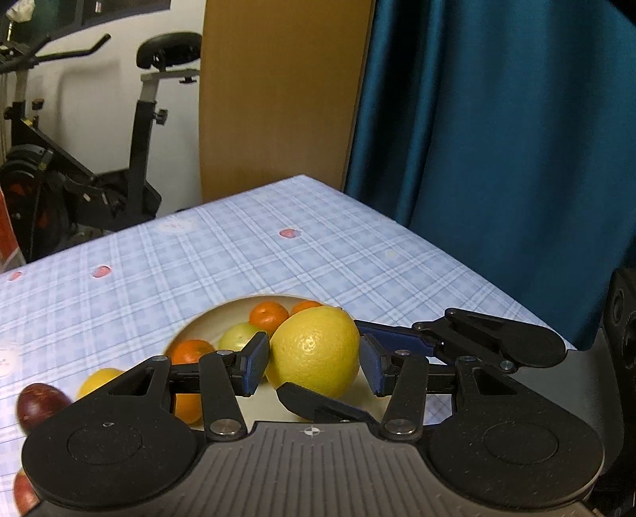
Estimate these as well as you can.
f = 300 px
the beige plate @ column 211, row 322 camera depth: 25.9 centimeters.
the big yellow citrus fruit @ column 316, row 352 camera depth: 14.2 centimeters.
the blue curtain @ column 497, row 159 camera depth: 35.8 centimeters.
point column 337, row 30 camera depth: 43.3 centimeters.
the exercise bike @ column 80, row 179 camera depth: 67.6 centimeters.
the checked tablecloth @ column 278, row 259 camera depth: 37.7 centimeters.
